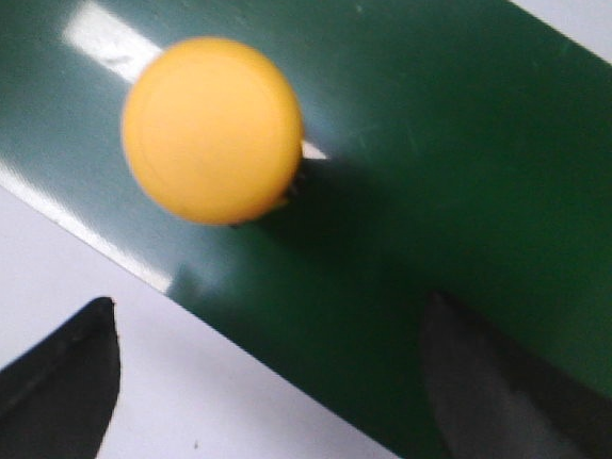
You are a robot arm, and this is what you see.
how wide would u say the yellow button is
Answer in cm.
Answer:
3.1
